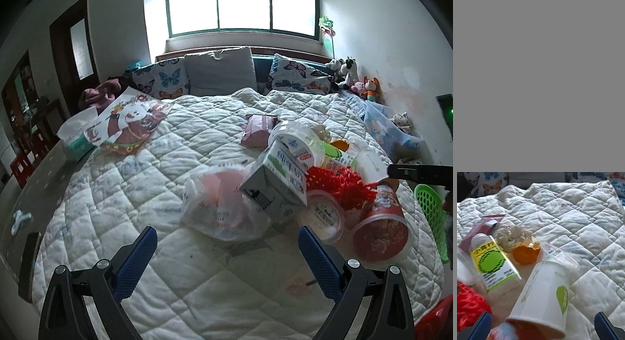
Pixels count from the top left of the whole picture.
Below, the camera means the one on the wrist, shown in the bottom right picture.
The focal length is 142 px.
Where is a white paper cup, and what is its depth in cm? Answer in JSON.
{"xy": [544, 296], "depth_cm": 14.5}
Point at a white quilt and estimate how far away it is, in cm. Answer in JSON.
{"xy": [587, 237], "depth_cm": 27.1}
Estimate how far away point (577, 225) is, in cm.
29.5
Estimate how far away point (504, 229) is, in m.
0.234
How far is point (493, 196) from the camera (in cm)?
45.1
